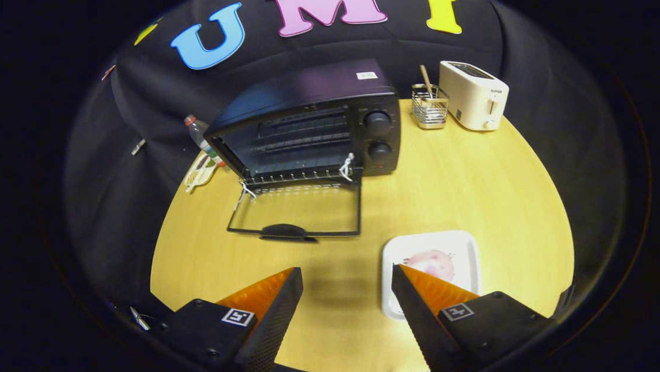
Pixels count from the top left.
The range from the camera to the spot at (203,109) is 65.6 centimetres.
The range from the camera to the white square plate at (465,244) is 24.3 centimetres.
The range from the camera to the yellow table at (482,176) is 31.3 centimetres.
